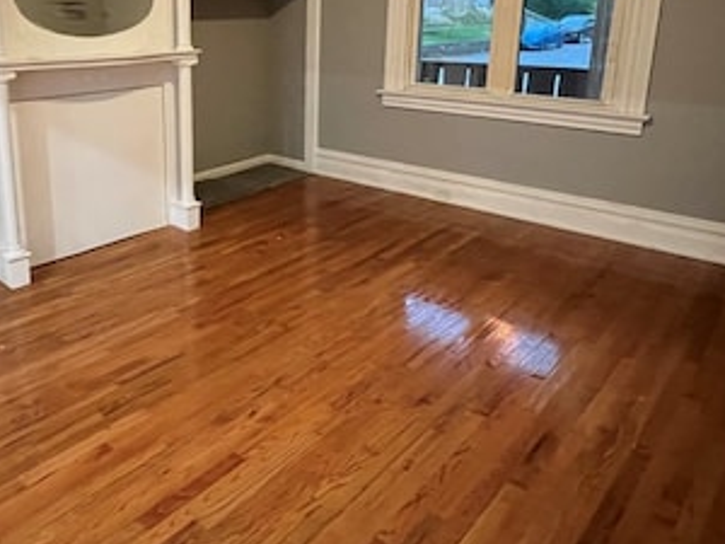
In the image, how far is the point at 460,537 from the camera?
1.72m

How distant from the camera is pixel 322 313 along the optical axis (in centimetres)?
268

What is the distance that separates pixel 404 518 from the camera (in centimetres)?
175

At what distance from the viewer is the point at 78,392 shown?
6.63 feet

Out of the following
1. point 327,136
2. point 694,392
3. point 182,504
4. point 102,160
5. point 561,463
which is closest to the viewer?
point 182,504

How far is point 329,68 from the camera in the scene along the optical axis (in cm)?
432

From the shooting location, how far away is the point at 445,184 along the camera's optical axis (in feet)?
13.6

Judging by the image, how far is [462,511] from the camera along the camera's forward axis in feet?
5.91

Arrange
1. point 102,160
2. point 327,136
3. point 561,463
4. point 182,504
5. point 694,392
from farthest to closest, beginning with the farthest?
point 327,136 > point 102,160 > point 694,392 > point 561,463 > point 182,504

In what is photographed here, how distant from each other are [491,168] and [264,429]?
8.22ft

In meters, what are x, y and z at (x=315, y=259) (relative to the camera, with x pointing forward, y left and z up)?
(3.18, 0.27, 0.08)

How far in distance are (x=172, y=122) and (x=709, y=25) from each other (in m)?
2.66

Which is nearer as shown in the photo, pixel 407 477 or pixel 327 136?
pixel 407 477

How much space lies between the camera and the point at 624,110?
346 cm

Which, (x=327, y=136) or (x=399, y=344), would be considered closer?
(x=399, y=344)

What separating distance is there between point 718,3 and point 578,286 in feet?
4.80

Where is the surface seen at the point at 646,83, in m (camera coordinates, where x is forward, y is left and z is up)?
(3.38, -1.37, 0.98)

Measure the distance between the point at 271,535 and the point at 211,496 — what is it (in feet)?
0.64

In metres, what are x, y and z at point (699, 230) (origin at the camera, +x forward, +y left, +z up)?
(3.49, -1.58, 0.25)

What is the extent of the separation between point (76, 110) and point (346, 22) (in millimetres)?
2107

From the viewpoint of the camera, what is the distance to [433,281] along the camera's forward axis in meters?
3.06

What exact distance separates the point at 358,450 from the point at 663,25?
103 inches

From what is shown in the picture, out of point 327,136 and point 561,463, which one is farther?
point 327,136
